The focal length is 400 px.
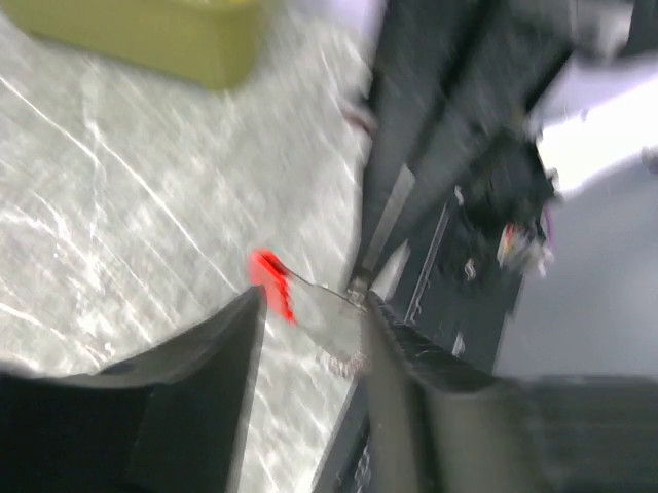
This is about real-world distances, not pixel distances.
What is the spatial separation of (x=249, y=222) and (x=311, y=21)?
370 mm

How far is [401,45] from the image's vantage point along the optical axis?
0.132 metres

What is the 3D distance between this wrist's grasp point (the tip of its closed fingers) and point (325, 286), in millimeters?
340

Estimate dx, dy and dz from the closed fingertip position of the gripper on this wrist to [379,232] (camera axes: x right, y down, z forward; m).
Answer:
(0.026, -0.024, 0.007)

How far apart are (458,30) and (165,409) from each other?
0.131 m

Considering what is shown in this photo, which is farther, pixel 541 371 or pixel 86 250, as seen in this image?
pixel 541 371

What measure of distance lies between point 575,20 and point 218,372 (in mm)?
153

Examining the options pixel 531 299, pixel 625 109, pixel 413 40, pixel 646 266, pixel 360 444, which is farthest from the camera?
pixel 646 266

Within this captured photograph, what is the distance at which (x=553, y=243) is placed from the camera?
56.3cm

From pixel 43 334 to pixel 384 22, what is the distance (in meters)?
0.455

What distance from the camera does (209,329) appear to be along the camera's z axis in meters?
0.106

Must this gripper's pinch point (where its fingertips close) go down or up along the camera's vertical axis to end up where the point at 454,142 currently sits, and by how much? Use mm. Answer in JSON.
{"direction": "up", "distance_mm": 55}

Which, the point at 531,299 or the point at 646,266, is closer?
the point at 531,299

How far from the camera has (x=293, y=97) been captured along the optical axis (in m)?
0.582

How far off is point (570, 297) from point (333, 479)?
0.384m

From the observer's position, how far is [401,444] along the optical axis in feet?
0.357

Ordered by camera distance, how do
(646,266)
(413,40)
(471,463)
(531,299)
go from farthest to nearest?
(646,266) → (531,299) → (413,40) → (471,463)

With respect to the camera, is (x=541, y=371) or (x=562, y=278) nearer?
(x=541, y=371)

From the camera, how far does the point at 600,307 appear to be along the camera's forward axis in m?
0.539

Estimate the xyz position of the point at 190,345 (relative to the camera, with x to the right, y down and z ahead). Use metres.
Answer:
(-0.033, 0.023, 0.096)

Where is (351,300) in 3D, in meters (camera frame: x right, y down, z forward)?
(0.010, 0.022, 0.171)

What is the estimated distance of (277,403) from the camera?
0.432 meters

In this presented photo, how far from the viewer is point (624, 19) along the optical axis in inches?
4.85

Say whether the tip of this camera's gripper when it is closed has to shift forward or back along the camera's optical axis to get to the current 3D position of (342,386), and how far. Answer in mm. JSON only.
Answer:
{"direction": "forward", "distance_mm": 301}

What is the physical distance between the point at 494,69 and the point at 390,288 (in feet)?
1.283

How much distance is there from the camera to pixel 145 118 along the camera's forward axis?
0.528 meters

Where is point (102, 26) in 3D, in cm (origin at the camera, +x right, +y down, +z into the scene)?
(-26.8, -26.6, 47.3)
